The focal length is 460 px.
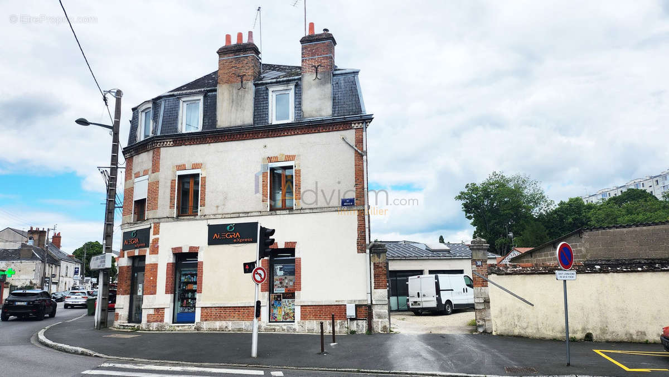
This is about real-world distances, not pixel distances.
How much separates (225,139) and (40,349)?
8.84 meters

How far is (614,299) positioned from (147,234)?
615 inches

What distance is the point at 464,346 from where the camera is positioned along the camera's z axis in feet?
40.7

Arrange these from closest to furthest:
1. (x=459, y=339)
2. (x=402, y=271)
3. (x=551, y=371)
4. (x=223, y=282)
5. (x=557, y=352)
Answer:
1. (x=551, y=371)
2. (x=557, y=352)
3. (x=459, y=339)
4. (x=223, y=282)
5. (x=402, y=271)

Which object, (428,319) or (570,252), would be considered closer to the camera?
(570,252)

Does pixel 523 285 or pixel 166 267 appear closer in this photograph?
pixel 523 285

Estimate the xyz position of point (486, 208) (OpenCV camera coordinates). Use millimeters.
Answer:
(22840, 3059, 69125)

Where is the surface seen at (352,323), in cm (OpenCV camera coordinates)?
(60, 444, 1515)

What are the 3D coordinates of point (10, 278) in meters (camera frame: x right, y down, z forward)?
(-38.87, 10.81, 55.22)

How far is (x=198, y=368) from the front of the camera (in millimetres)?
9938

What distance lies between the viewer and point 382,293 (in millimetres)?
15148

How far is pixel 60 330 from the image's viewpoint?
16375 mm

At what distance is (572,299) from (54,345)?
14.6m

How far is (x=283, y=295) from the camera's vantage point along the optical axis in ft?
53.0

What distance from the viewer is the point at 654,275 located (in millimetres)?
12586

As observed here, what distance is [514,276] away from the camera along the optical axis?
14141 millimetres

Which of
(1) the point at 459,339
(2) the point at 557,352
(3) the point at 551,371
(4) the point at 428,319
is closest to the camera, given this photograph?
(3) the point at 551,371

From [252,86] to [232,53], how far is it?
5.87 ft

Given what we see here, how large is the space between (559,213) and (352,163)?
61.7 meters

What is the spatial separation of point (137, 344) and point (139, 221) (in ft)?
21.2

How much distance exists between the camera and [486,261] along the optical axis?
14.8 metres

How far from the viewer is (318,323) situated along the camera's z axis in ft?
50.3

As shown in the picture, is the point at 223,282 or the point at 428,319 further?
the point at 428,319
